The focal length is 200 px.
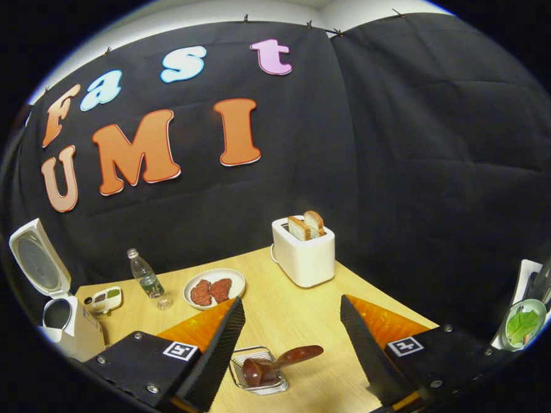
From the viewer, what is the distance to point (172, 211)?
73.7 centimetres

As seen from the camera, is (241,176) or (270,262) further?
(241,176)

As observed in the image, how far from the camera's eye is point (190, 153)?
2.323 feet

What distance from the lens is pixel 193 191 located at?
2.459ft

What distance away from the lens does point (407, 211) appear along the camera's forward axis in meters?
0.72

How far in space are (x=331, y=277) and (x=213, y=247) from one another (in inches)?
20.89

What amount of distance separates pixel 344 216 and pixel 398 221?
319 millimetres

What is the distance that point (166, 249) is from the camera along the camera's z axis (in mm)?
758

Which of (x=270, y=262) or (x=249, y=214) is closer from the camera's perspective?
(x=270, y=262)

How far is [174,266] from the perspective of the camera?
78.4 cm

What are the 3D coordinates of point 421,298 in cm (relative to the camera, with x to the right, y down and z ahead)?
(68.5, 49.4, 66.9)

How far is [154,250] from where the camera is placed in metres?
0.74

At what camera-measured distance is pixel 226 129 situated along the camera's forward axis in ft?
2.41

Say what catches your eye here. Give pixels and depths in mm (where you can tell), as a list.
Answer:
- wire chopstick holder (259, 371)
- white toaster (304, 251): 482 mm
- small dish (106, 298)
- clear bottle (146, 281)
- wooden spoon (287, 359): 158 mm

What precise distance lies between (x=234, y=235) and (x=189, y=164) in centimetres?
38.8

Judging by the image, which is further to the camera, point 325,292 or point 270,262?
point 270,262

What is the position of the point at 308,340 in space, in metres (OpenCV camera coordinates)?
(0.064, 0.319, 0.329)

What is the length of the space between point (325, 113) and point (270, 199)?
0.55m
